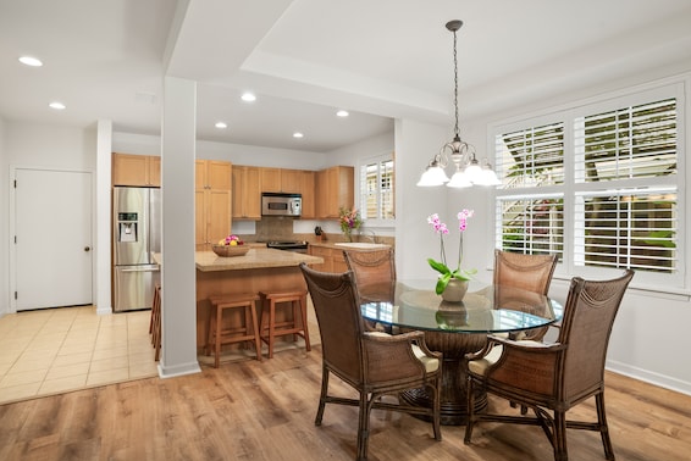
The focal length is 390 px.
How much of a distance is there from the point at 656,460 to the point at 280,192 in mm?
5765

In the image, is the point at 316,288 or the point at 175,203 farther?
the point at 175,203

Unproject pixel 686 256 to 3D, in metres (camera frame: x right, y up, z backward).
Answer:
(2.47, -0.19, -2.81)

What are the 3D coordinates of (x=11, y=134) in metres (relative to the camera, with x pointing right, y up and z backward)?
(-4.30, 1.24, -5.07)

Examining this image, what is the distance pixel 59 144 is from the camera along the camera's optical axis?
5.35m

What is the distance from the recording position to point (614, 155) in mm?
3189

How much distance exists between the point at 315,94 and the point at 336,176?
2.95 metres

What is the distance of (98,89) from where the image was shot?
3874 mm

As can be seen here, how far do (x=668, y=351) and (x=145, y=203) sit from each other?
591 centimetres

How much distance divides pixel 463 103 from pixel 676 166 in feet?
6.26

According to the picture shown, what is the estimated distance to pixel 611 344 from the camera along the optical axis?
10.7 ft

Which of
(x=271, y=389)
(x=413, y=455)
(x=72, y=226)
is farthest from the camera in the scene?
(x=72, y=226)

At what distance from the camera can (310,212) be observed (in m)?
7.12

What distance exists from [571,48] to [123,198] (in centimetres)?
540

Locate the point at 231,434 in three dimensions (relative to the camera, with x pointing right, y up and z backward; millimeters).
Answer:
(-666, -1193, -2333)

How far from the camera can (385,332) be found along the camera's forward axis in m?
2.76

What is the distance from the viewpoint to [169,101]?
309 centimetres

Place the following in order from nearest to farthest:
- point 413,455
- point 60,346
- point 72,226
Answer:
point 413,455 → point 60,346 → point 72,226

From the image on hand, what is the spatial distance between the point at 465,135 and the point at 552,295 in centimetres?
195

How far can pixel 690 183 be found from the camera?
2773 mm

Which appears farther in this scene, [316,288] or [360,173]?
[360,173]

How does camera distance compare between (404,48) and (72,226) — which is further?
(72,226)

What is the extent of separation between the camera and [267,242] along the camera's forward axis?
691 centimetres
